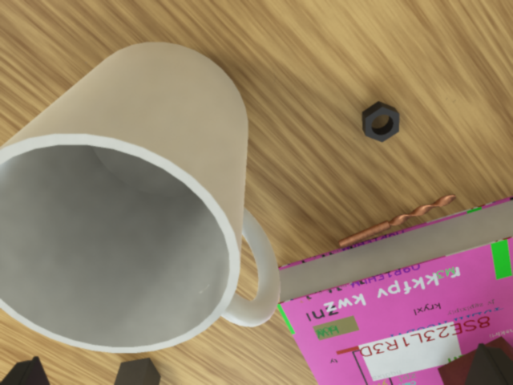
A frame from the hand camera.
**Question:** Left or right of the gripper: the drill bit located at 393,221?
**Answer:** right

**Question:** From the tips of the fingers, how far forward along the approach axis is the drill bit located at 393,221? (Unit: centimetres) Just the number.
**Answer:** 12.8

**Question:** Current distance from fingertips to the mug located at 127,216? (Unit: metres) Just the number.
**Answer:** 0.126

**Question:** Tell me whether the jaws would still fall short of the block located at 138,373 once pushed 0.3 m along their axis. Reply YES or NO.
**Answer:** NO.

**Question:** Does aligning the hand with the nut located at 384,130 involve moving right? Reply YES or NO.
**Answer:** YES.

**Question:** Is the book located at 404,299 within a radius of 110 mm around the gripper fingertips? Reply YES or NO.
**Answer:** NO.

